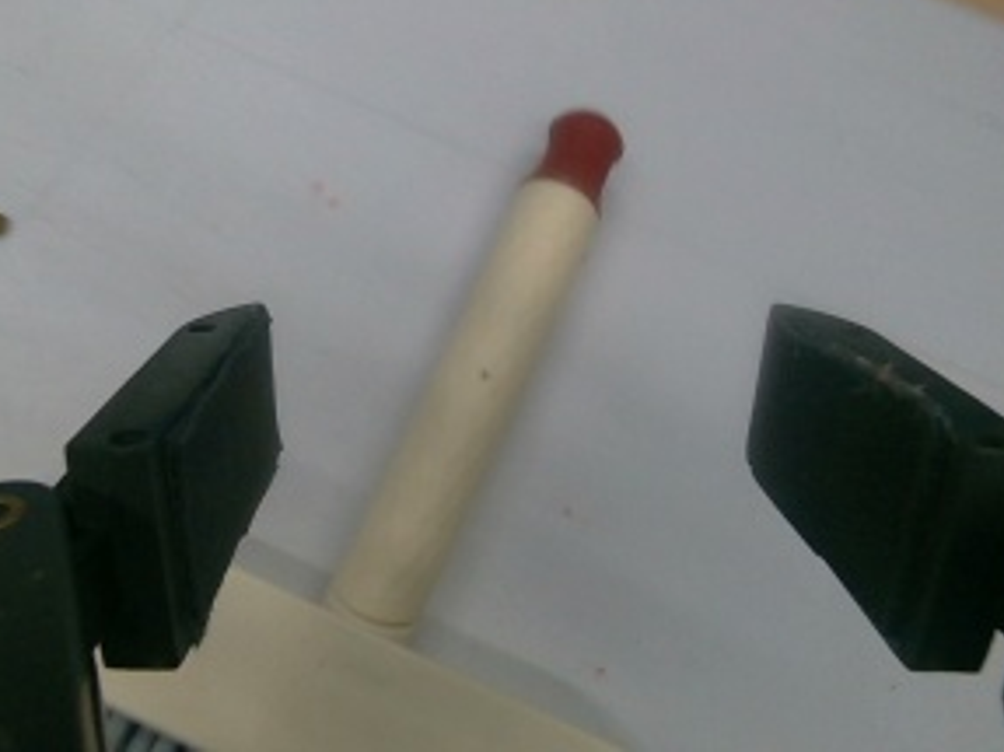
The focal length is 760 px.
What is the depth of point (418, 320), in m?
0.198
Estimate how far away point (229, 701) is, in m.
0.144
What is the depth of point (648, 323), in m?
0.210
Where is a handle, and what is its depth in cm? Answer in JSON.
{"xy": [390, 568], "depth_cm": 16.8}
